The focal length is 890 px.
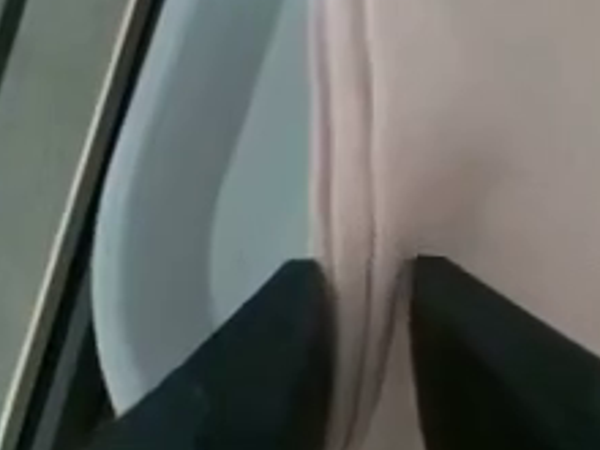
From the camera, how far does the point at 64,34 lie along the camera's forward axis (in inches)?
66.53

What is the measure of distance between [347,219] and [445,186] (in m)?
0.015

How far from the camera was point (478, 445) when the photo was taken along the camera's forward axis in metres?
0.082

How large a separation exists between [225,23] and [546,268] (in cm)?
12.2

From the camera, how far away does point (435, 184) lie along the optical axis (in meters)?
0.116

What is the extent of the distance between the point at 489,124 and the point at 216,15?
0.370 ft

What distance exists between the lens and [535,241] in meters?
0.123

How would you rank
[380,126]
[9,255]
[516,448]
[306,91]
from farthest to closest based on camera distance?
[9,255] > [306,91] > [380,126] > [516,448]

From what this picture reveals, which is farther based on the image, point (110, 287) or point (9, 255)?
point (9, 255)

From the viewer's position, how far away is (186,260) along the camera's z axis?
212 mm

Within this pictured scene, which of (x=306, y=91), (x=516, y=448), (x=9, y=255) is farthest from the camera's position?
(x=9, y=255)

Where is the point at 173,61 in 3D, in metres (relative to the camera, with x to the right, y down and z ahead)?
(-0.031, -0.040, 0.215)

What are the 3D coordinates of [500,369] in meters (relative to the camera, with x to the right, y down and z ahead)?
(0.017, 0.012, 0.077)

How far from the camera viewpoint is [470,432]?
84 mm

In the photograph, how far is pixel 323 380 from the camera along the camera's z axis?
9.1 centimetres

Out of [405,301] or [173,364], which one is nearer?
[405,301]

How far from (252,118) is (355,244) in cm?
11.0

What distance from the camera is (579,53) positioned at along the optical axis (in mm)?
130

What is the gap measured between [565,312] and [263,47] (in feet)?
0.386

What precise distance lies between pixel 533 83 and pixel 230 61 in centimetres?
10.7

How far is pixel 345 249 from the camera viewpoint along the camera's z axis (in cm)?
11.0

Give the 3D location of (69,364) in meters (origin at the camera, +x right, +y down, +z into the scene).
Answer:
(-0.060, 0.036, 0.232)

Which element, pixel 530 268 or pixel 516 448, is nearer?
pixel 516 448
